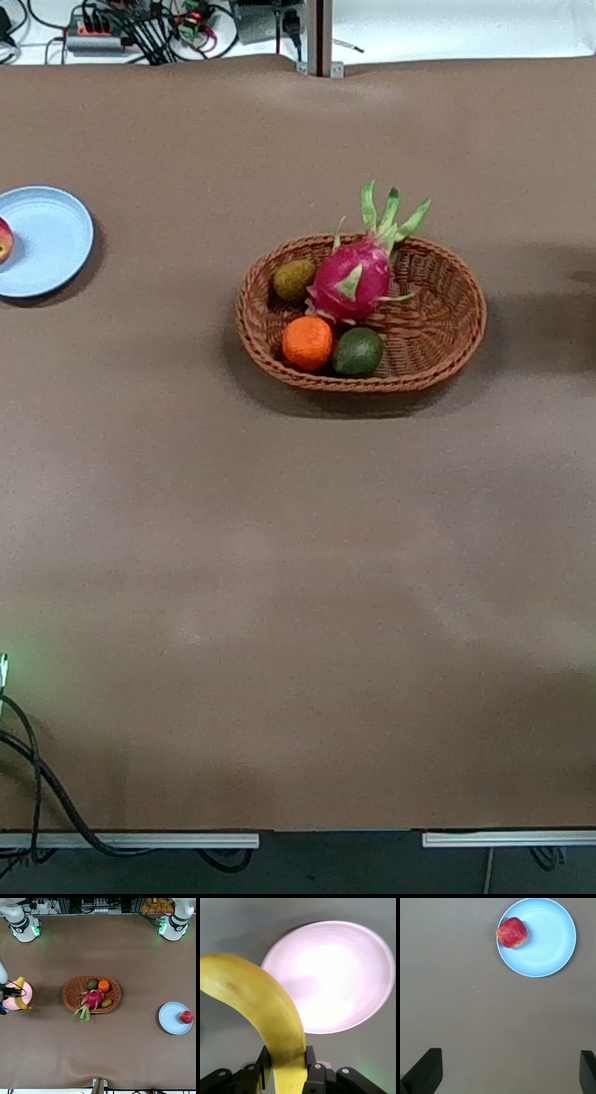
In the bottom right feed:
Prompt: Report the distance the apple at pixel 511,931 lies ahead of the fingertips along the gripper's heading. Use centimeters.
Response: 39.3 centimeters.

